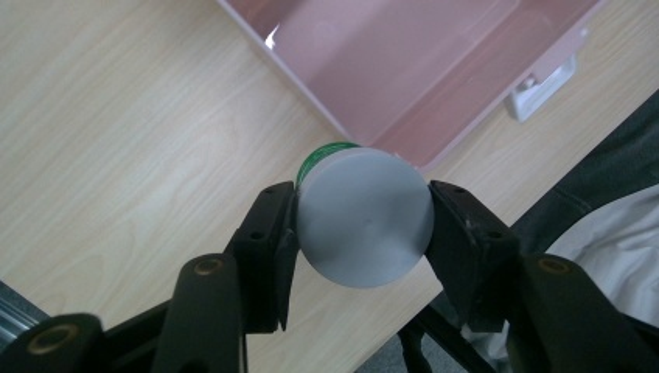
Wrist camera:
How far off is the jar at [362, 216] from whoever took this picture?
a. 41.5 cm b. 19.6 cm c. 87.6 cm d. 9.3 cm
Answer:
d.
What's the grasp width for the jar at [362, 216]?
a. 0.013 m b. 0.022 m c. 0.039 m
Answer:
c.
